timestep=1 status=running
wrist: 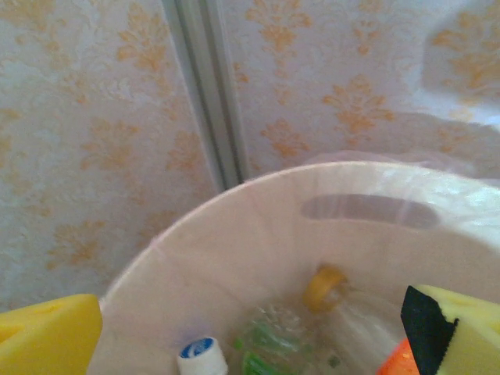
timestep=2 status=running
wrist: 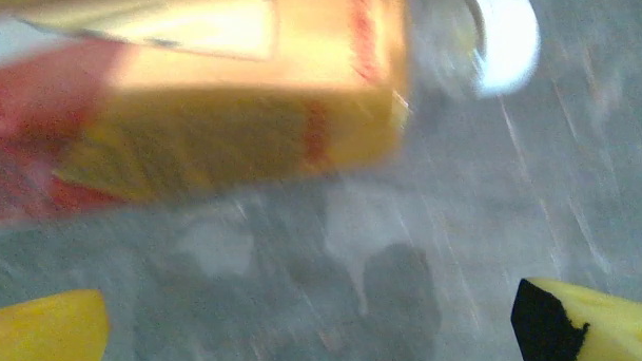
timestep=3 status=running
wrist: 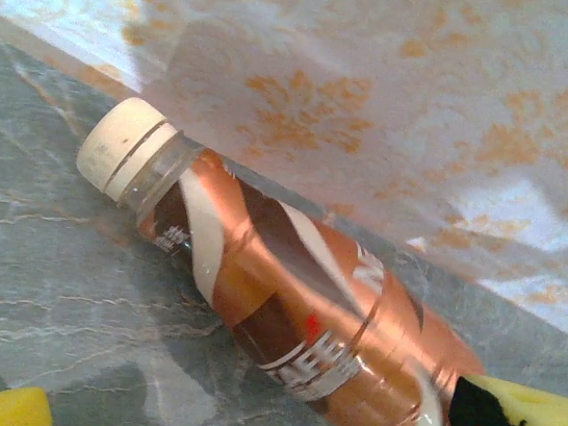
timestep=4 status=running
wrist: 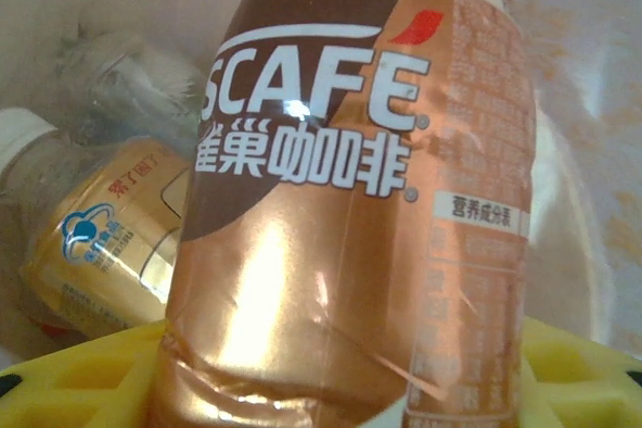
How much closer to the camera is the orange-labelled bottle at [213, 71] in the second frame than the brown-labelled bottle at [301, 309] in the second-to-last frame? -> 0.028 m
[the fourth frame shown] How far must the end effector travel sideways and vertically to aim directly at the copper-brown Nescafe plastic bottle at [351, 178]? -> 0.004 m to the right, 0.046 m up
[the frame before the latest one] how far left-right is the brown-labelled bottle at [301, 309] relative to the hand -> 0.016 m to the right
